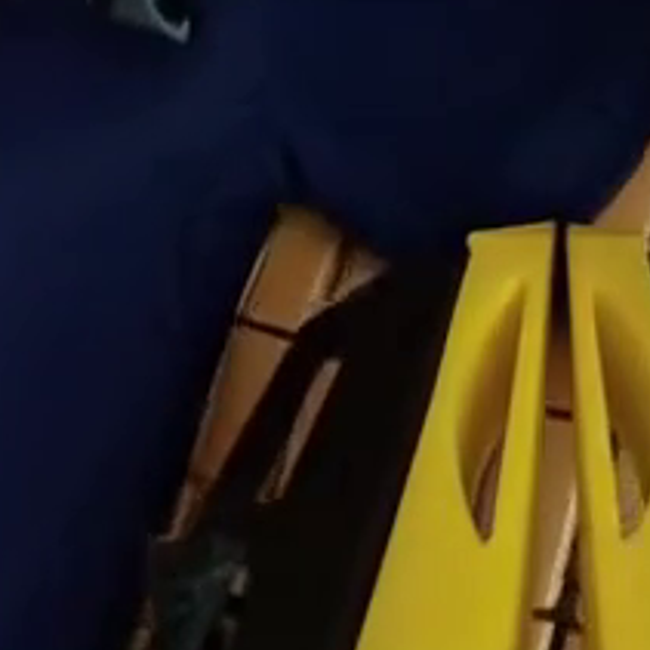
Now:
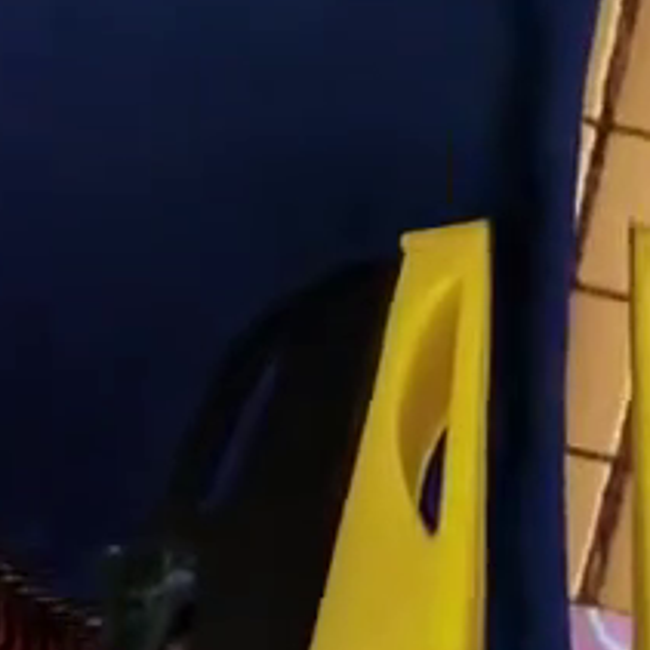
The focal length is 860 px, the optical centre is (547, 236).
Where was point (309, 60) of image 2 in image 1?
out of view
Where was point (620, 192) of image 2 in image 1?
out of view
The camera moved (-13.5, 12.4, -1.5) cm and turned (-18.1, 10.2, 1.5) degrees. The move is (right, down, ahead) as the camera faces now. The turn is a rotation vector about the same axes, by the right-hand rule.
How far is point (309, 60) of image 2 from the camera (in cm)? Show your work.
In image 1: out of view, so can't triangulate
Depth ≈ 18.6 cm
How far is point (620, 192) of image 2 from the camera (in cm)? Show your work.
In image 1: out of view, so can't triangulate
Depth ≈ 18.0 cm
